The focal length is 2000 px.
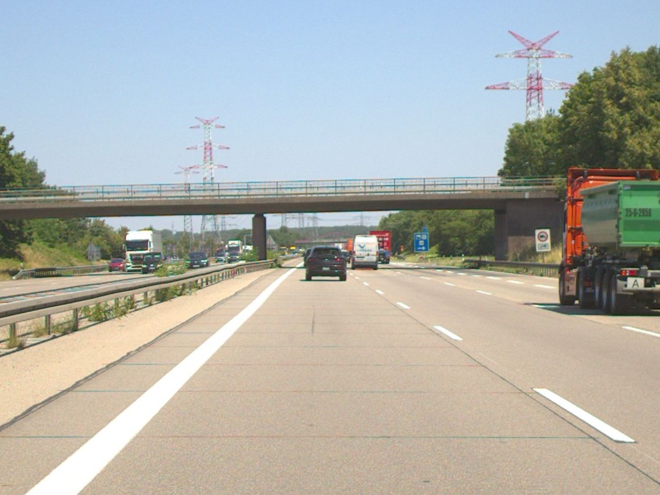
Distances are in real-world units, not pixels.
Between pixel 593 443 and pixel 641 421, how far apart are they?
224 cm

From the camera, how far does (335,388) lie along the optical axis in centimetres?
2166

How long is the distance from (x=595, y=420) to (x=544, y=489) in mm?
5187

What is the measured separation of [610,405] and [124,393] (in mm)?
4961

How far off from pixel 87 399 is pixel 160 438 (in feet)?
12.2

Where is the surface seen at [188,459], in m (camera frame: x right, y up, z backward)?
(-1.01, -1.50, -14.21)

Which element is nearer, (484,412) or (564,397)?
(484,412)

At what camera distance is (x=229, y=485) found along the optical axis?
12749mm

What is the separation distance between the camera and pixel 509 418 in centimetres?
1780

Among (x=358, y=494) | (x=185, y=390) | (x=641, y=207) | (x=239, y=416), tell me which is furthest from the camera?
(x=641, y=207)

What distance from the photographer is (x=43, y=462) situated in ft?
46.4

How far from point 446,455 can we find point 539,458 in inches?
26.8

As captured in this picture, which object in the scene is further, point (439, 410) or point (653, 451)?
point (439, 410)

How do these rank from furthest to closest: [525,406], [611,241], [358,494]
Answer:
[611,241] → [525,406] → [358,494]

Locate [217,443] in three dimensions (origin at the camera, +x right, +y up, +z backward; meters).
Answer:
(-0.87, -1.50, -15.37)

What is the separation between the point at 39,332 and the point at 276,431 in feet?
47.7

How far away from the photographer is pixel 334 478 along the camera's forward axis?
13.1 meters

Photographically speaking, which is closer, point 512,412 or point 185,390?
point 512,412

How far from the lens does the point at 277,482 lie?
12.9m

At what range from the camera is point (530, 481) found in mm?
13016

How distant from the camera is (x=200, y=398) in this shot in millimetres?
19843

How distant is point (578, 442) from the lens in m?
15.8

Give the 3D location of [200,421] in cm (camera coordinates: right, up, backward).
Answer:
(-113, -151, -1741)
